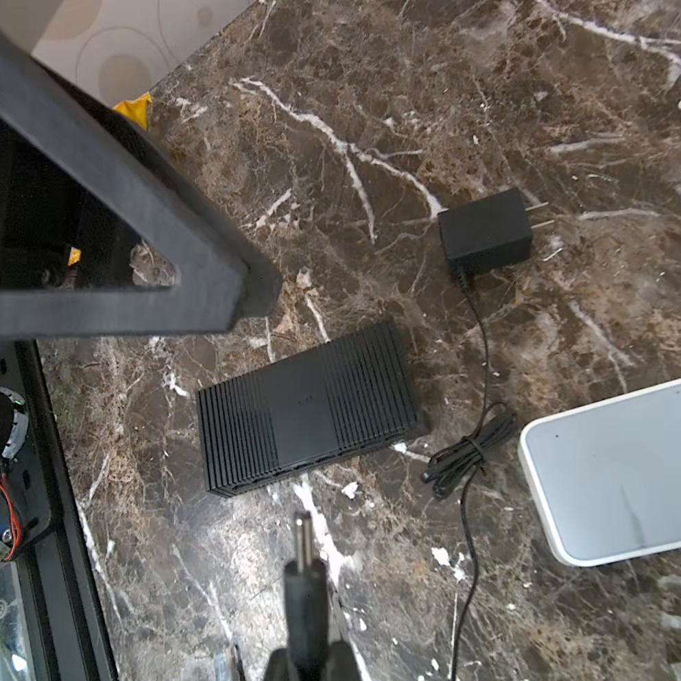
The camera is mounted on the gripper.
Q1. Please estimate the real-world length of the ribbed black box near 328,404, taking its longest visible dimension. (Unit: cm)
A1. 13.6

Q2. Width of the ribbed black box near 328,404 please. (Unit: cm)
A2. 6.8

Q3. How far off is the power adapter near 484,227 from whoever took this picture in cm?
A3. 27.8

